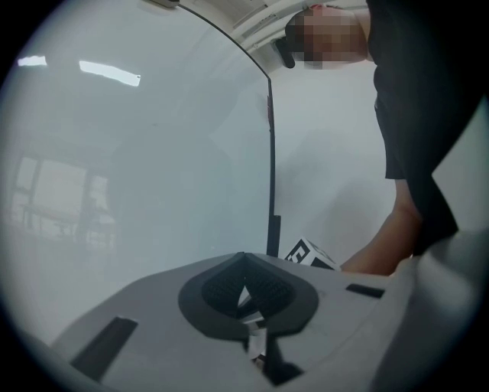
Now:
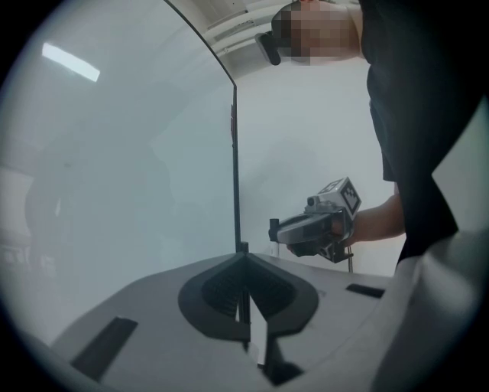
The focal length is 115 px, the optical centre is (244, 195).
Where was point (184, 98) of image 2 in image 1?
[228, 92]
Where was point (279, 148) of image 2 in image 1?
[316, 137]
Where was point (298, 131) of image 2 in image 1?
[335, 119]
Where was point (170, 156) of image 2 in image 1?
[222, 134]
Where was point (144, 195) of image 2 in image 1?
[205, 157]
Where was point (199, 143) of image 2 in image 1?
[243, 127]
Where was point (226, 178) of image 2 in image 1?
[264, 157]
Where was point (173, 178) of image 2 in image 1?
[225, 149]
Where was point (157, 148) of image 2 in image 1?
[213, 127]
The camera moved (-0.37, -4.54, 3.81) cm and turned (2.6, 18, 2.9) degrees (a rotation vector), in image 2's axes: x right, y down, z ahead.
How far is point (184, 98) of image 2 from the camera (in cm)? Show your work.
In image 1: (228, 92)
Lens distortion: too large to triangulate
Depth ≈ 14.8 cm
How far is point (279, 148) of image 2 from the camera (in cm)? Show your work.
In image 1: (316, 137)
Lens distortion: too large to triangulate
Depth ≈ 62.1 cm
